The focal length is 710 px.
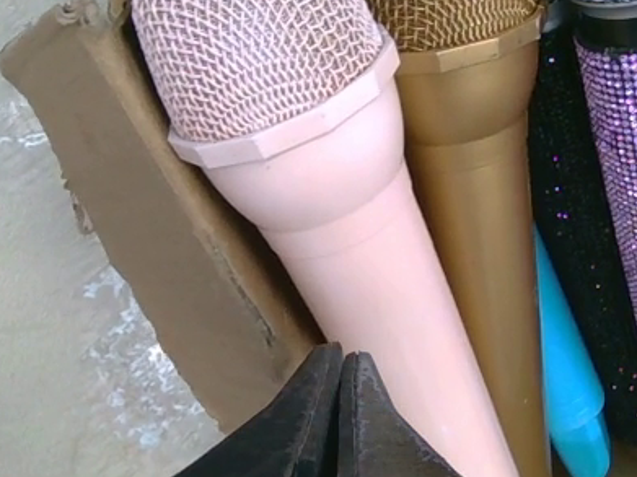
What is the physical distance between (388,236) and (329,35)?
0.153ft

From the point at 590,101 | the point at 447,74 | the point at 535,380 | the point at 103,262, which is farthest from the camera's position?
the point at 103,262

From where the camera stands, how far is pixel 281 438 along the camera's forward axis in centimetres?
9.3

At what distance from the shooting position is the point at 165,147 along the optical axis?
145mm

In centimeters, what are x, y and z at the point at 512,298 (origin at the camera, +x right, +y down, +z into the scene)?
(5.6, 1.7, 19.8)

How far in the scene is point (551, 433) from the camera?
25.7 centimetres

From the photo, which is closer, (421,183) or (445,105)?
(445,105)

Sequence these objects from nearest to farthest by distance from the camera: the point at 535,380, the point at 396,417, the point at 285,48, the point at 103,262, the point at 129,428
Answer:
the point at 396,417
the point at 285,48
the point at 535,380
the point at 103,262
the point at 129,428

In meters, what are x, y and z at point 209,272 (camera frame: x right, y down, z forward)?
(-0.023, 0.007, 0.156)

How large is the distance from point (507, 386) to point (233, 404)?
8.5 centimetres

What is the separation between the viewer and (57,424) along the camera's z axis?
29.6cm

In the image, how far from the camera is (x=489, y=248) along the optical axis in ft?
0.618

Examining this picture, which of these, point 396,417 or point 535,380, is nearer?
point 396,417

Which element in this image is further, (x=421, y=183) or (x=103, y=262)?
(x=103, y=262)

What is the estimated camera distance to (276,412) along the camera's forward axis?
4.05 inches

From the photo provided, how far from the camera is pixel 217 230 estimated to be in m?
0.152

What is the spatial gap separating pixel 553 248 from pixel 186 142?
0.467 feet

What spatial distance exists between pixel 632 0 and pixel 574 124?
0.183ft

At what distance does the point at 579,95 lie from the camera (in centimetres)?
19.2

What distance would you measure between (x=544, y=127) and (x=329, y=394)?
0.129 meters

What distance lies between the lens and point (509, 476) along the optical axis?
20.7cm

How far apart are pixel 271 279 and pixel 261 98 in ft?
0.158

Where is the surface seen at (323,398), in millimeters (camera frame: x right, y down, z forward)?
(1, 25, 110)
